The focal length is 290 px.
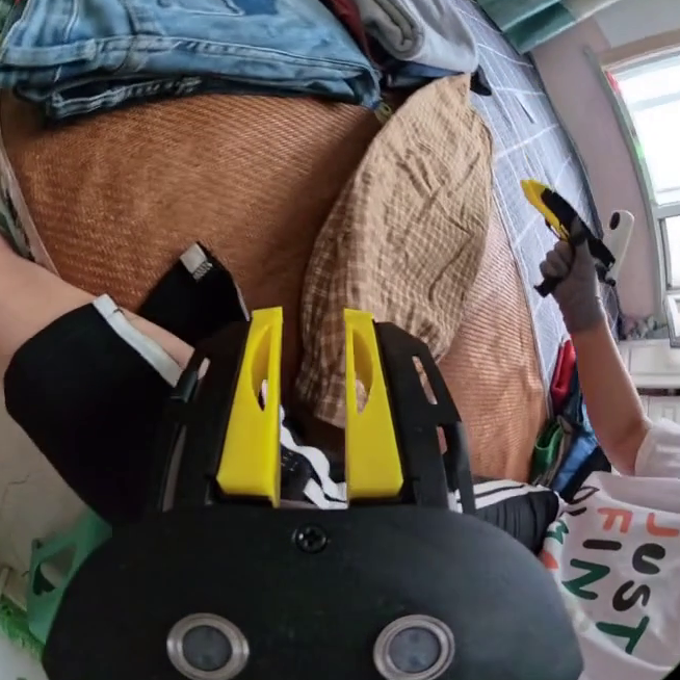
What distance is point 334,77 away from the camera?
25.6 centimetres

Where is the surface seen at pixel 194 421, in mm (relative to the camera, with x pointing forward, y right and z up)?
(73, -39, -23)

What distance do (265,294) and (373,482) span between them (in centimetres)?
22.9

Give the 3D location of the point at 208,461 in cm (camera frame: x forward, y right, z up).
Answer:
(6.5, -3.2, -3.1)

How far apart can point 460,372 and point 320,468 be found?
33.9 cm

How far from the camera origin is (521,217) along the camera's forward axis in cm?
64.4

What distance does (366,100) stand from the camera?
0.296 m

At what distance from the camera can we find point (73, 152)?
14.7 cm

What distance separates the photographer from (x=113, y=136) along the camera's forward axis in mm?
165

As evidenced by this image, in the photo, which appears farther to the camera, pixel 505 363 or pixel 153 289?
pixel 505 363

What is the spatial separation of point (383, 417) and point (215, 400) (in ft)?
0.157

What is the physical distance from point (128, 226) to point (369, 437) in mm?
248

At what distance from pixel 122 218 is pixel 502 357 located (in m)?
0.674

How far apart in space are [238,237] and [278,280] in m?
0.056

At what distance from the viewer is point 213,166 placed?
0.224 metres

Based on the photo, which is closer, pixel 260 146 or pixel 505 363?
pixel 260 146

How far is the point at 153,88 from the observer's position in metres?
0.162

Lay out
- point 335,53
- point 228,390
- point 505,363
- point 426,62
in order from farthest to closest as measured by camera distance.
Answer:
point 505,363 → point 426,62 → point 335,53 → point 228,390

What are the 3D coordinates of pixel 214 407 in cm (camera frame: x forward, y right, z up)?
(7.7, -3.5, -2.0)

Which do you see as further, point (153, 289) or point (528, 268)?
point (528, 268)

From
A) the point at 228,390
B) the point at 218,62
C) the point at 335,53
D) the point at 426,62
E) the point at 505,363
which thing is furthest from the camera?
the point at 505,363

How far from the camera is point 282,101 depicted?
0.259 meters

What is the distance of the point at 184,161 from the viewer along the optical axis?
0.208 m
